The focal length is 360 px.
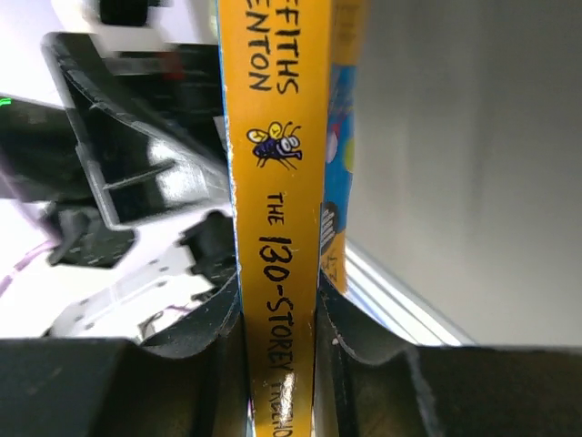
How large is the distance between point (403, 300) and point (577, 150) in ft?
0.711

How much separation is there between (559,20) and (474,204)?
106mm

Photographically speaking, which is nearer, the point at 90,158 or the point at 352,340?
the point at 352,340

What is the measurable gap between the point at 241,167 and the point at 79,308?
46.1 centimetres

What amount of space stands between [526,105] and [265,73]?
0.158 metres

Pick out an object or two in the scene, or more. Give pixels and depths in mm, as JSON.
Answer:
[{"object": "blue Treehouse book", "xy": [274, 182], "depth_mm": 80}]

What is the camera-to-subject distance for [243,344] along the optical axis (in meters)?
0.095

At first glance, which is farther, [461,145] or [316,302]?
[461,145]

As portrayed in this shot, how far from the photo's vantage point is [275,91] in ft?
0.237

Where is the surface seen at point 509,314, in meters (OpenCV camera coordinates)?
(0.143, 0.061, 0.230)

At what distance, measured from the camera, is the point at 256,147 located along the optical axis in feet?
0.251

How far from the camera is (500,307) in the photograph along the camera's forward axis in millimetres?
235

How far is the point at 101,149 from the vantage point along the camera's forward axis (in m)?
0.177

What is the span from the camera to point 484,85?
186mm

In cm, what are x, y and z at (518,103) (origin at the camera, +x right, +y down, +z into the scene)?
(11.2, -5.8, 17.3)

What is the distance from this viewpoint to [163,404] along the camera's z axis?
1.78 inches

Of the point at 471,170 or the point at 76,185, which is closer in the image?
the point at 471,170

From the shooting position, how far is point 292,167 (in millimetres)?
79
